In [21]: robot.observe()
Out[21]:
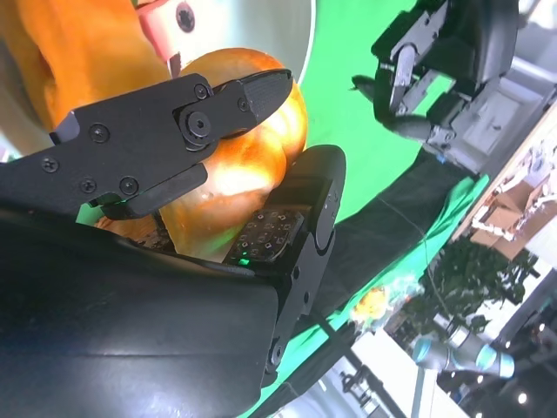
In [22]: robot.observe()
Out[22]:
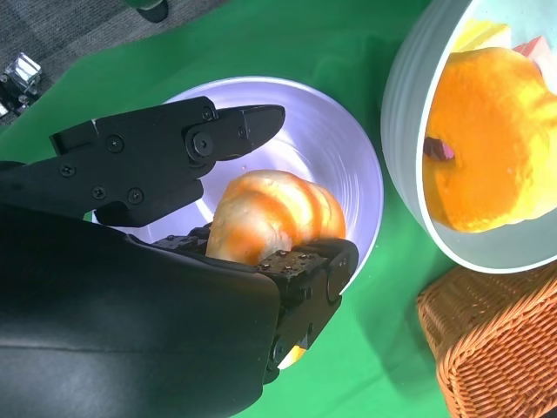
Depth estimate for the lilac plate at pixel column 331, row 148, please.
0.24 m
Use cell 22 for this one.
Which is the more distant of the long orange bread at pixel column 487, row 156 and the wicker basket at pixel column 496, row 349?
The wicker basket
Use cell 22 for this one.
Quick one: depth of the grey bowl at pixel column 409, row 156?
0.17 m
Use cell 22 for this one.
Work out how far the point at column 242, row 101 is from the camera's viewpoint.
0.20 m
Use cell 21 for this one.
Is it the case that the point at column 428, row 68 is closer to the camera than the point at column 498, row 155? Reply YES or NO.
YES
